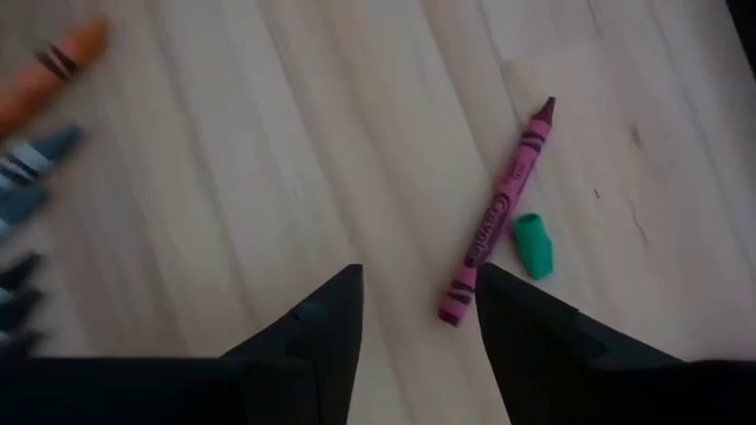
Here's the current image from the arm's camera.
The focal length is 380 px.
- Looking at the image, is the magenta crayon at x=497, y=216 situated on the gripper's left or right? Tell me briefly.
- Pretty sure it's right.
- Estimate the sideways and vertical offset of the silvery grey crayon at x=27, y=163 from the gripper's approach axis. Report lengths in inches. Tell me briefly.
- Shift 4.9 inches left and 1.1 inches up.
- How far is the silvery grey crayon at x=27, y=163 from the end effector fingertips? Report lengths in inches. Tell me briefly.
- About 5.1 inches.
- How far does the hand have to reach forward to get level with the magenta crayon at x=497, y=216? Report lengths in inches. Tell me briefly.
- The magenta crayon at x=497, y=216: 1.4 inches.
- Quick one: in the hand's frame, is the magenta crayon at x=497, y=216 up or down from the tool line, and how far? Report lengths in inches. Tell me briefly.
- I'd say 0.2 inches up.
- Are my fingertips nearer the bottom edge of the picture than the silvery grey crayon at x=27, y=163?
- Yes.
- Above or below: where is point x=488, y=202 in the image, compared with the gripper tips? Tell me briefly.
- Point x=488, y=202 appears above the gripper tips in the image.
